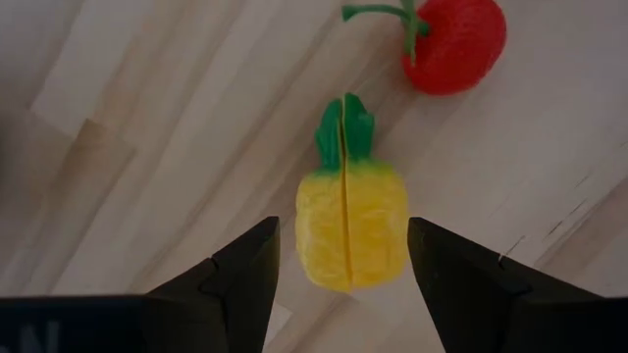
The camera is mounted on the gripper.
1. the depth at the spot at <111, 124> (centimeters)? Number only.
14.9
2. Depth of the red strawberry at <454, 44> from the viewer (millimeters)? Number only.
115
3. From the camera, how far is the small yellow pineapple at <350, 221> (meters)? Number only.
0.117
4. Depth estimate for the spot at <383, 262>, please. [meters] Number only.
0.120
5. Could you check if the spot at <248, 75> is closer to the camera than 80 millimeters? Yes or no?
no
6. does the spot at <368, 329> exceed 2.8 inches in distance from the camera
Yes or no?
yes
